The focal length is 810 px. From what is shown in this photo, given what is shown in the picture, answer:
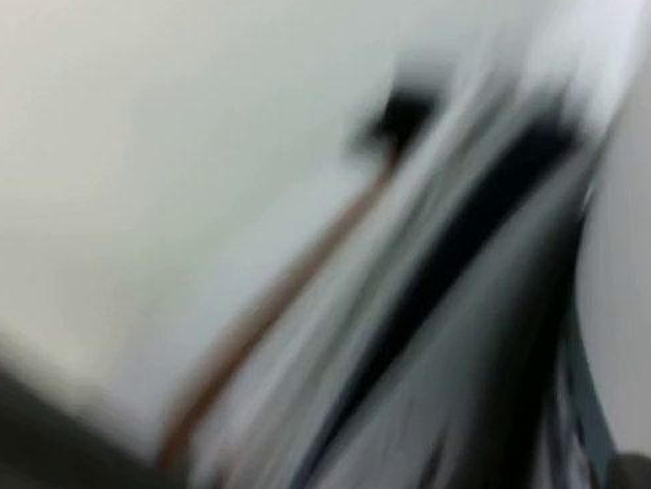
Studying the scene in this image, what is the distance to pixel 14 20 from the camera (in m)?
0.399

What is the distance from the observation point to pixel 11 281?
48.7cm

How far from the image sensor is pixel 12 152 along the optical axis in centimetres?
43.9

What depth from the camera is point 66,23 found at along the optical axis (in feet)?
1.289

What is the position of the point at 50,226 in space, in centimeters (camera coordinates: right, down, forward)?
(-15.3, -1.0, 45.9)

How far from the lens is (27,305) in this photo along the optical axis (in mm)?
494

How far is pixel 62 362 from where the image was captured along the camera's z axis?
509 millimetres

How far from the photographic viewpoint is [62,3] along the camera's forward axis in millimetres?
389

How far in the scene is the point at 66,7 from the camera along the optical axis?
0.389 meters

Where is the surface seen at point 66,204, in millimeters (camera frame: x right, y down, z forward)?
(-141, -21, 448)

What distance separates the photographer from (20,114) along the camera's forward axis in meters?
0.425
